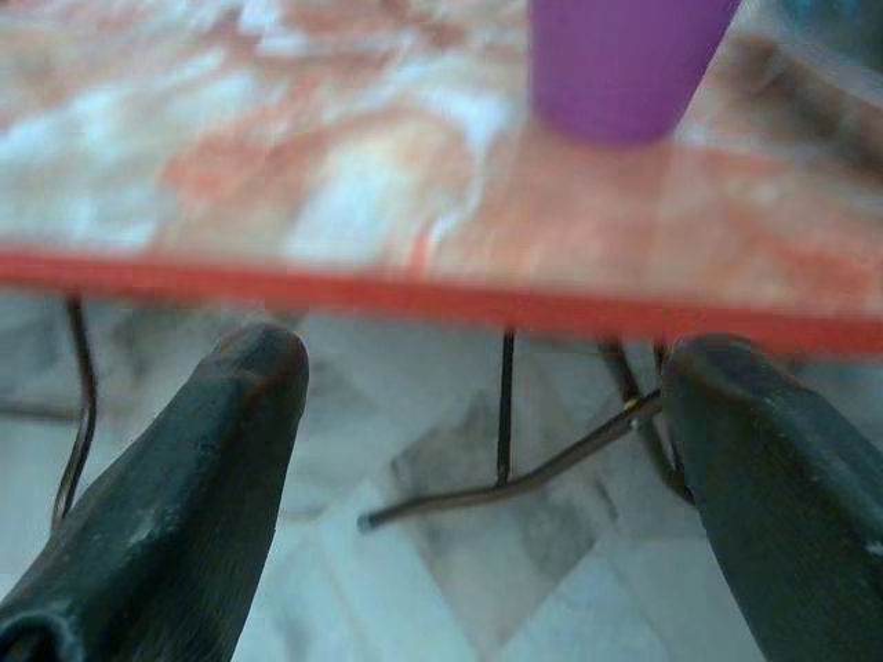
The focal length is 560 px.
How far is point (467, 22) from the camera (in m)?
0.277
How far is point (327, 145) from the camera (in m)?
0.203
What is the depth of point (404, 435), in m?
0.929
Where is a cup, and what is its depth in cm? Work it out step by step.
Position in the image: (627, 62)
Edges: (531, 73), (704, 73)
Size in pixels = 704 - 531 = 173 px
Real size: about 5.6 cm
Distance = focal length * real size / size in pixels = 560 * 5.6 / 173 = 18.1 cm
